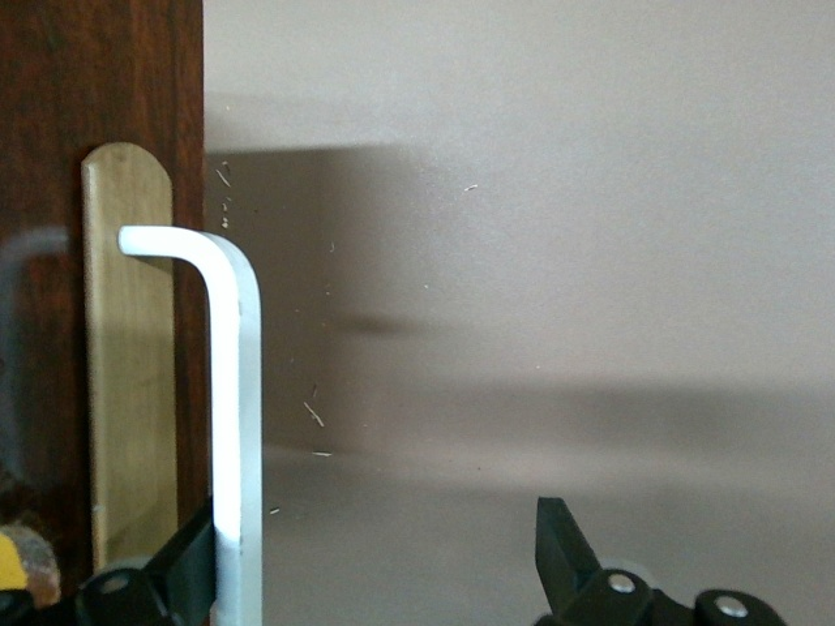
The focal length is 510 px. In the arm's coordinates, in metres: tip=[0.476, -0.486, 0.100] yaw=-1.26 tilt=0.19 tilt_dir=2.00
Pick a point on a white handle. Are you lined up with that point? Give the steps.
White handle: pixel (227, 273)
Where the gripper would land: (441, 412)
Gap right in the image ≈ -0.024 m
Gap up in the image ≈ 0.078 m
Image right, in the arm's axes = (cos(yaw), sin(yaw)) = (cos(-1.26), sin(-1.26)) = (0.306, -0.952)
Image up, in the arm's axes = (-sin(yaw), cos(yaw)) = (0.952, 0.306)
Move = gap right * image right + gap up * image up = -0.024 * (0.306, -0.952) + 0.078 * (0.952, 0.306) = (0.067, 0.047) m
Target = tip + move = (0.476, -0.486) + (0.067, 0.047) = (0.543, -0.439) m
Distance to move = sqrt(0.067^2 + 0.047^2) = 0.082 m
Lined up (within 0.02 m)? 0.082 >= 0.02, so no
